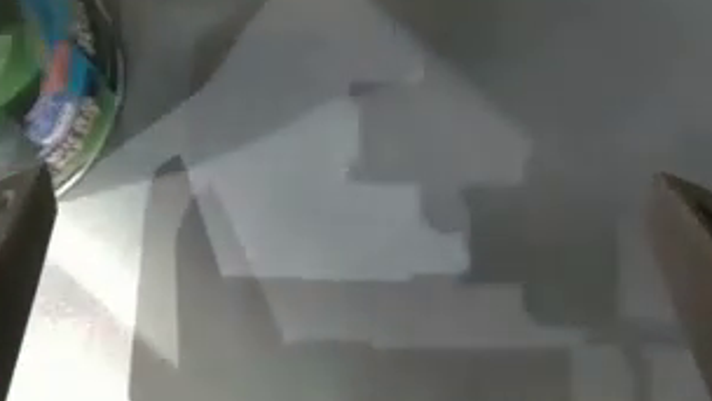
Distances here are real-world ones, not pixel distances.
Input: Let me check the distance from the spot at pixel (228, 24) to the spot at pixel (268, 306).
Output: approximately 3.0 inches
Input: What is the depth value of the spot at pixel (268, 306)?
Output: approximately 7.6 inches
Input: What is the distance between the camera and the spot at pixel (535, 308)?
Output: approximately 7.9 inches
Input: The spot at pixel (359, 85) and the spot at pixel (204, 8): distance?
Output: approximately 1.8 inches
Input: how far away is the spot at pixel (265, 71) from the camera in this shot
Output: approximately 8.1 inches
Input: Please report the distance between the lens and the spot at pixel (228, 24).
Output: approximately 8.1 inches
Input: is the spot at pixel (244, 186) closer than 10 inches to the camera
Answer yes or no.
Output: yes
